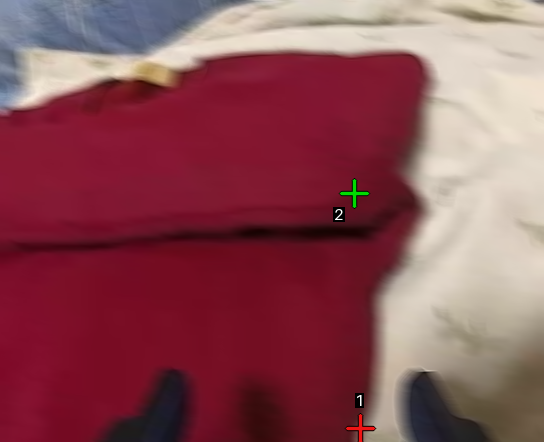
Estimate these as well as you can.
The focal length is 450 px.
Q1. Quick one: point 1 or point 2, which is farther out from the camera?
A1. Point 2 sits farther back.

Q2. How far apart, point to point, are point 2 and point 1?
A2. It comes to 0.090m.

